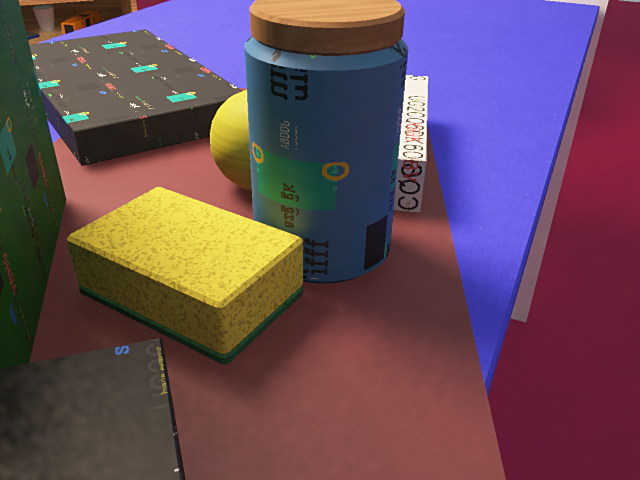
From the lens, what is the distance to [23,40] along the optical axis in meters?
0.355

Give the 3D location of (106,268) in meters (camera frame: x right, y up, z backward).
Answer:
(-0.108, -0.014, -0.311)

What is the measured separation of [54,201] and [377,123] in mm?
216

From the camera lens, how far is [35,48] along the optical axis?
63.0 centimetres

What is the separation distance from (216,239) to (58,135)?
277mm

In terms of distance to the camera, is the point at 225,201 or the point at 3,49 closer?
the point at 3,49

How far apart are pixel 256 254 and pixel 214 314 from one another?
42 millimetres

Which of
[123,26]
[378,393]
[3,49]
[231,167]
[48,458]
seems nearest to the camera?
[48,458]

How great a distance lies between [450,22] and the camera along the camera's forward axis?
86.6cm

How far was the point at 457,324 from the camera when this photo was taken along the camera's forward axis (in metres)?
0.323

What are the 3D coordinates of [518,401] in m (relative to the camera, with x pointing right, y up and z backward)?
(0.365, -0.297, -1.133)

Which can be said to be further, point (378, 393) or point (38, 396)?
point (378, 393)

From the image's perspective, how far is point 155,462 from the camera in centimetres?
16.1

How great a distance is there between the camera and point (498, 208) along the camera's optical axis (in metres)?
0.427

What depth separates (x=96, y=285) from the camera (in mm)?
325

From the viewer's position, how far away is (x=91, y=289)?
1.081ft

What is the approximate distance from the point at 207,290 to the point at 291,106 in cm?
9.5

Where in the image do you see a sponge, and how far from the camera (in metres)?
(189, 271), 0.295 metres

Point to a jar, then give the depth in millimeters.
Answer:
(327, 127), 293 millimeters
